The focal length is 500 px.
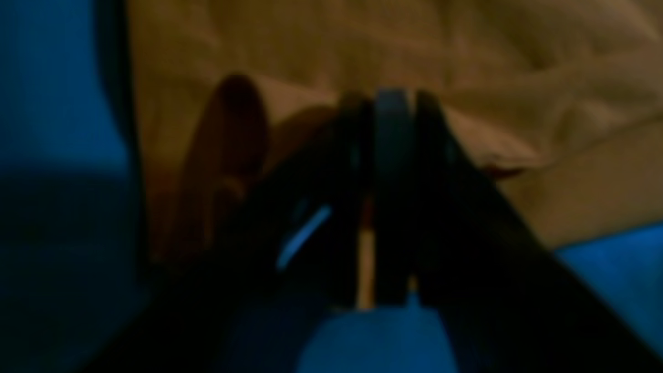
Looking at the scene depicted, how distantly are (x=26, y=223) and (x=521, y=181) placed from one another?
14.3cm

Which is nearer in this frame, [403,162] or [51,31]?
[403,162]

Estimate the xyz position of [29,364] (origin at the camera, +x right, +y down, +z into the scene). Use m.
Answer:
(-0.074, 0.044, 0.133)

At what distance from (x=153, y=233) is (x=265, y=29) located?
65 mm

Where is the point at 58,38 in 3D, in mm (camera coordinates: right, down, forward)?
(-69, -38, 135)

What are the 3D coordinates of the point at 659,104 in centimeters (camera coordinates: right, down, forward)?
(12.3, -3.1, 17.1)

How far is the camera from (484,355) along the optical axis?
0.236 ft

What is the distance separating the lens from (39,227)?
0.134 meters

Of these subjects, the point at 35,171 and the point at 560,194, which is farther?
the point at 560,194

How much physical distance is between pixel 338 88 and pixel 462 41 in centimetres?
4.7

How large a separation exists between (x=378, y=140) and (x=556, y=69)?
0.105 metres

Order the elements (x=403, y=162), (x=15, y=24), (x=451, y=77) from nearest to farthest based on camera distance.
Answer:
(x=403, y=162), (x=15, y=24), (x=451, y=77)

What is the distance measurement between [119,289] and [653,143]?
0.185 metres

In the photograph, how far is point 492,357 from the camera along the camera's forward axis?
0.069 m

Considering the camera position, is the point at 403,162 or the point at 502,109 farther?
the point at 502,109

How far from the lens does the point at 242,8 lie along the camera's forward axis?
145mm

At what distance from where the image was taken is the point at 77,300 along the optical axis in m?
0.136

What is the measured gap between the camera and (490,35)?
6.42 inches

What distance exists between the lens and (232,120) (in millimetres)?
141

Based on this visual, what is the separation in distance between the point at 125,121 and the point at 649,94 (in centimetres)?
17.6

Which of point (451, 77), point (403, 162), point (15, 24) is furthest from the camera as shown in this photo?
point (451, 77)

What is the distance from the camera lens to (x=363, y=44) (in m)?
0.154

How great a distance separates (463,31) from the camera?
16.1cm
